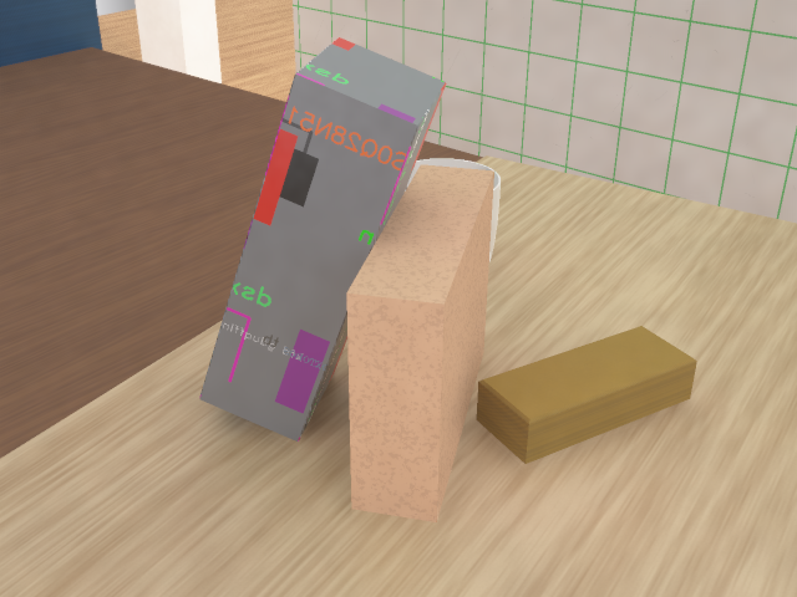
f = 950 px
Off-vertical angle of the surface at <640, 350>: 90 degrees
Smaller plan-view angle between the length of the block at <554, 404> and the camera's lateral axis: 31 degrees
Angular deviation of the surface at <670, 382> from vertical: 0 degrees
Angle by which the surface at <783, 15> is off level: 90 degrees
